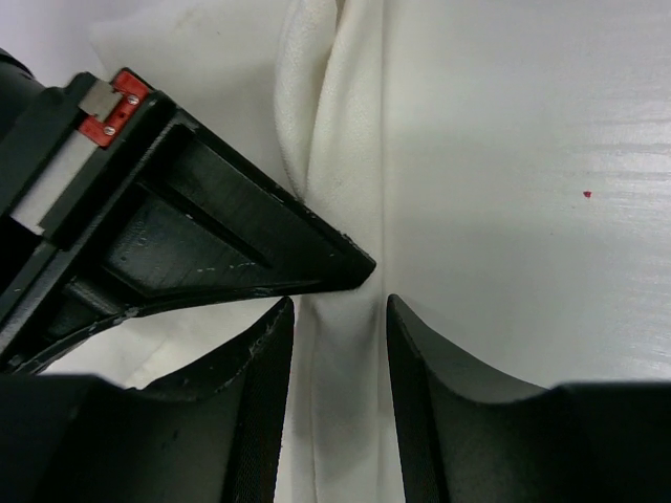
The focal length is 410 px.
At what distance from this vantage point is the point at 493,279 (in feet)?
0.448

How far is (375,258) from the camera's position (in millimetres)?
153

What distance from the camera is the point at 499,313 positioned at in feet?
0.447

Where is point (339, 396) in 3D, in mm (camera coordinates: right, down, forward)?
(-1, 57, 162)

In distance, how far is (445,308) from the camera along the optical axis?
0.145 metres

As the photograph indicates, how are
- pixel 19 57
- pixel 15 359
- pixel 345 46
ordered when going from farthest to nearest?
pixel 19 57 > pixel 345 46 > pixel 15 359

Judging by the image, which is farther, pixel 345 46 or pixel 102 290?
pixel 345 46

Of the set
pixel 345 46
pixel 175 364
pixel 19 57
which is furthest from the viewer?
pixel 19 57

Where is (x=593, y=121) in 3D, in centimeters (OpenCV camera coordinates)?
(7.4, -3.9, 12.0)

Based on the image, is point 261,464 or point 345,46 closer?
point 261,464

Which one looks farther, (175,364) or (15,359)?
(175,364)

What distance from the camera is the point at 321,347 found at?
0.161 metres

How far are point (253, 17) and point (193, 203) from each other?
0.359 feet

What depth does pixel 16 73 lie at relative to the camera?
0.125m

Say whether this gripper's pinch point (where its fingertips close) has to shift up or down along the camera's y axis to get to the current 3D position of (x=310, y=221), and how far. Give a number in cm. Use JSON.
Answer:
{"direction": "up", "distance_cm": 2.9}

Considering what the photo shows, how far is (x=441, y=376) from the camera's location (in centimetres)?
8.0

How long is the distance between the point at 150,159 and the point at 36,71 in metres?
0.261

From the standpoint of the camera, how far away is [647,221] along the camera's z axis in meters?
0.114

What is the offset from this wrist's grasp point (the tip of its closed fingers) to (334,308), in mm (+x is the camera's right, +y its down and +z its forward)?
(-1, 2, 6)

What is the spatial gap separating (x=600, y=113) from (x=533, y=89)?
2.1 cm

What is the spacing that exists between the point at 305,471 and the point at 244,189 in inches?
5.00

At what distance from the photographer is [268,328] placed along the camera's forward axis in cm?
11.2

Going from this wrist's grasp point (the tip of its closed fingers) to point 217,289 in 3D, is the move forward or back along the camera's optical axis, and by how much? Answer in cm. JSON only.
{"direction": "back", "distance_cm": 2.1}

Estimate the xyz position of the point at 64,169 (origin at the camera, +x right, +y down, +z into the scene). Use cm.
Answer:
(-7.2, -2.2, 10.6)

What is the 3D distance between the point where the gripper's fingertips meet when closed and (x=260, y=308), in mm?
55

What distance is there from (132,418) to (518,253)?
4.76 inches

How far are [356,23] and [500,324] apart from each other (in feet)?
0.378
